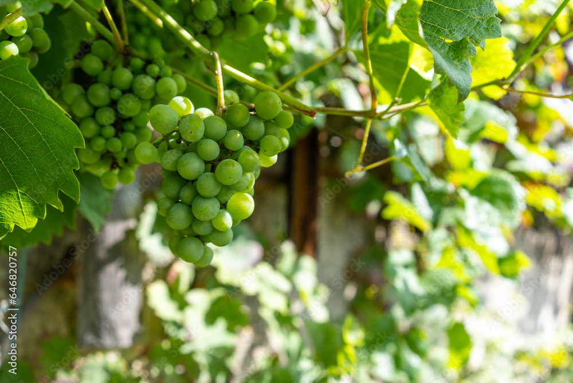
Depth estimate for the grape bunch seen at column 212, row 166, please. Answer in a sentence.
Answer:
The grape bunch seen at column 212, row 166 sits about 0.271 meters away.
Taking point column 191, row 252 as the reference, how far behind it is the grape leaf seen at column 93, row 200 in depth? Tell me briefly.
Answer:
0.132 meters behind.
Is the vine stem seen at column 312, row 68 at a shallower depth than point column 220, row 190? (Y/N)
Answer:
N
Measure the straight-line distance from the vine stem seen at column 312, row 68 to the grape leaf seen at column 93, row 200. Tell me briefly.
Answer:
approx 0.192 meters
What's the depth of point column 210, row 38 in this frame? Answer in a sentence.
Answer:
Point column 210, row 38 sits about 0.335 meters away.
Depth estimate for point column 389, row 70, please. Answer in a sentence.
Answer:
Its depth is about 0.375 meters.
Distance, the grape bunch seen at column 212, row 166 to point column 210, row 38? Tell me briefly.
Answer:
0.107 meters
